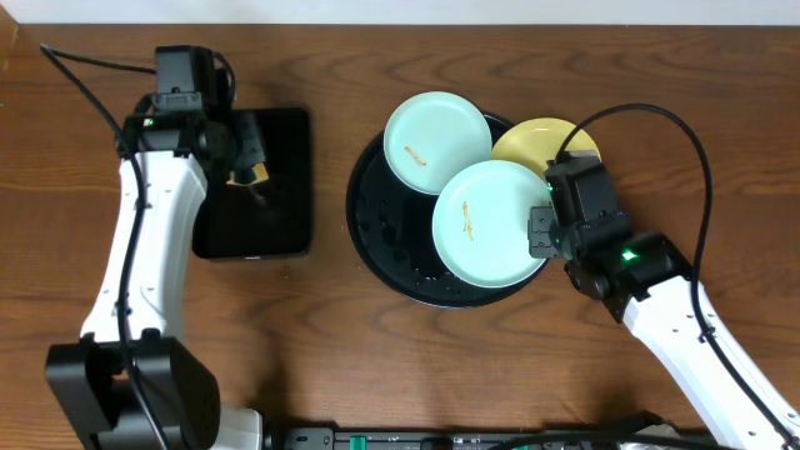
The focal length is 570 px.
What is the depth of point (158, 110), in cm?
58.2
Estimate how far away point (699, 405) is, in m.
0.476
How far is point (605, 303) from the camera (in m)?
0.556
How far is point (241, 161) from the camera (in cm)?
71.2
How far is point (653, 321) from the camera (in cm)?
49.3
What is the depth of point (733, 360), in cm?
45.6
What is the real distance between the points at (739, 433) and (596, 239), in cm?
21.1
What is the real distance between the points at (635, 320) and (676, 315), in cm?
3.7
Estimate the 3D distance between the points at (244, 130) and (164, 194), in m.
0.236
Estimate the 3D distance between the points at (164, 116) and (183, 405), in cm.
26.8
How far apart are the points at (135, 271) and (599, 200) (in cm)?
42.7
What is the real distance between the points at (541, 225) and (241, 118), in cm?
39.2
